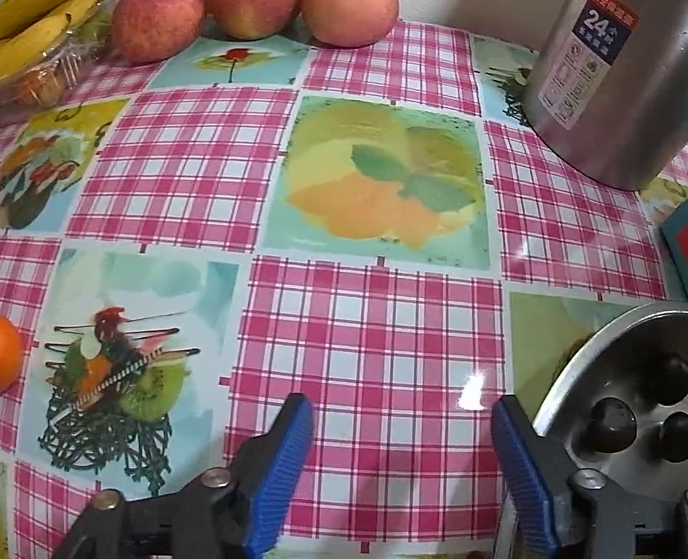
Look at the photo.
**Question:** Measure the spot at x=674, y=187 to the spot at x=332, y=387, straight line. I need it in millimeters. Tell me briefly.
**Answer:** That's roughly 308mm.

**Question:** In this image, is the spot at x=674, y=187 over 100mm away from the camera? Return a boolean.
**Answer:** true

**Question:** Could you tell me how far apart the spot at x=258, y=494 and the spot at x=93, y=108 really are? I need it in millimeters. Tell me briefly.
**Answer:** Approximately 299mm.

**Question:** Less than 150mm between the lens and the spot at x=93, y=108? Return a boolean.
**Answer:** false

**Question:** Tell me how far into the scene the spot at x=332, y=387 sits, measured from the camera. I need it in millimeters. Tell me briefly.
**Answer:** It's 164mm away.

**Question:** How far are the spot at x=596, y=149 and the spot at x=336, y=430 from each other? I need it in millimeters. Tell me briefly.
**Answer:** About 230mm apart.

